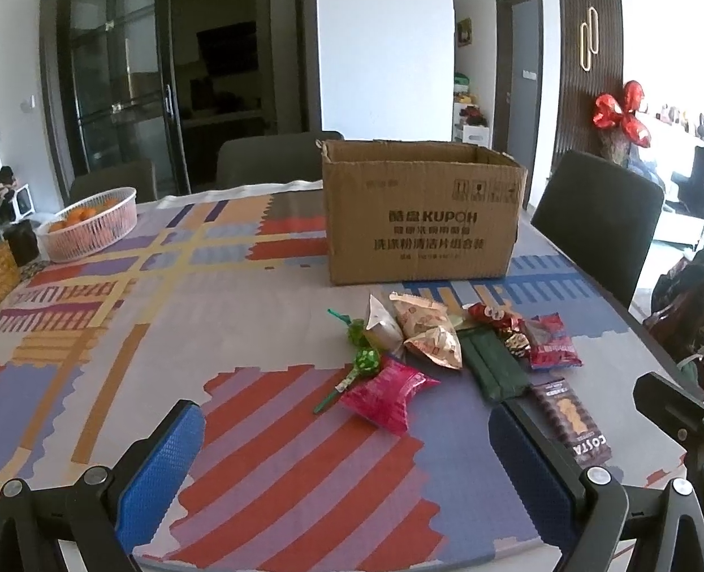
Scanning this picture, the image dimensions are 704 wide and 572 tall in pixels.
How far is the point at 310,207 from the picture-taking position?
670mm

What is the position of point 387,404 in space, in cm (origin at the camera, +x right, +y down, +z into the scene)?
(2.6, 8.7, 24.6)

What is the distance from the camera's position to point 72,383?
27.5cm

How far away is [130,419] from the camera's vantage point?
24.8 centimetres

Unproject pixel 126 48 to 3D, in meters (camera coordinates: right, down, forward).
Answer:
(-1.153, -1.256, 1.198)

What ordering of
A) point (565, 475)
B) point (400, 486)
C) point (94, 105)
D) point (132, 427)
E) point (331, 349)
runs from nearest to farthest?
point (565, 475)
point (400, 486)
point (132, 427)
point (331, 349)
point (94, 105)

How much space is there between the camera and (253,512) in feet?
0.62

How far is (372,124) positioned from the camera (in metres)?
1.45

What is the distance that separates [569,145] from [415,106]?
5.335ft

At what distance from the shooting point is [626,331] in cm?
33.0

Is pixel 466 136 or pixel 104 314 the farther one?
pixel 466 136

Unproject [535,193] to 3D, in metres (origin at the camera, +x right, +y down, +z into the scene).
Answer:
(1.545, -0.794, 2.580)

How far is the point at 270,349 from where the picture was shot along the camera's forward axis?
0.33 m

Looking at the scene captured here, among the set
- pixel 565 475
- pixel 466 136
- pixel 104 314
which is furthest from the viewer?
pixel 466 136

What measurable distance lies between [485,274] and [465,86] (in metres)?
4.17

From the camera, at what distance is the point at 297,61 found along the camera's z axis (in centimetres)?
136.4

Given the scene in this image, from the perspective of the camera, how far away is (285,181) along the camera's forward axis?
3.018 feet

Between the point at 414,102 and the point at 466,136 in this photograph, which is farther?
the point at 466,136

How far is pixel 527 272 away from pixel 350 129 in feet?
4.10

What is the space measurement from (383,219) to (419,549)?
313mm

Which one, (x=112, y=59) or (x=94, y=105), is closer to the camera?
(x=112, y=59)

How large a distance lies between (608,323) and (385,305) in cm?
28.6

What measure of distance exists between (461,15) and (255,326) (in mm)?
4820
